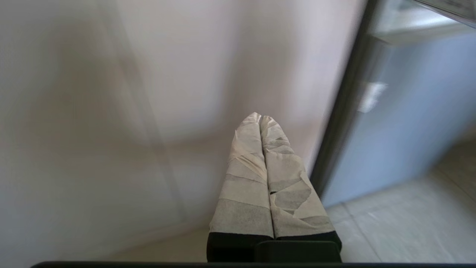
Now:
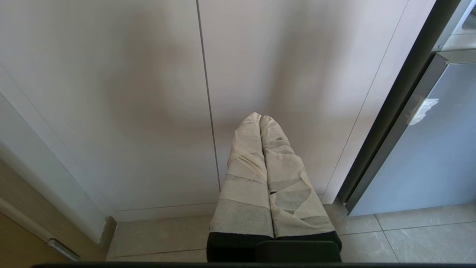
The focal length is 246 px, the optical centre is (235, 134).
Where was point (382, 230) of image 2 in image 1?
[351, 216]
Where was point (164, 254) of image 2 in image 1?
out of view
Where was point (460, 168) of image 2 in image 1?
[412, 146]
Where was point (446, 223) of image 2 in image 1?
[405, 198]
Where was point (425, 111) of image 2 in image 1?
[377, 97]
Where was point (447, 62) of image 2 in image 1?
[388, 45]
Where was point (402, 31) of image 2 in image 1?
[343, 17]
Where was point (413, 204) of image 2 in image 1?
[375, 186]
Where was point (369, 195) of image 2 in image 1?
[334, 186]
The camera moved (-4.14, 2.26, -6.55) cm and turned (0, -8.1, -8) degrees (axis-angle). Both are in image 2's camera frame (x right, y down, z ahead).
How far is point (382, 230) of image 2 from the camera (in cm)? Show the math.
In image 1: (351, 216)
Lens distortion: small
With the camera's turn undone = (351, 216) rotated by (0, 8.1, 8) degrees = (383, 242)
Shift in y = 242 − 230 = 12 px
Pixels from centre = 242 − 134 = 108 px
Depth = (focal length × move down − pixels from centre × move ahead) ÷ shift = (246 × 2.26 − 108 × (-6.55)) ÷ 12 = (555.96 − (-707.4)) ÷ 12 = 1263.36 ÷ 12 = 105.3 cm
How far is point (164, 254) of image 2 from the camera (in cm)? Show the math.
In image 1: out of view, so can't triangulate
Depth ≈ 100.6 cm
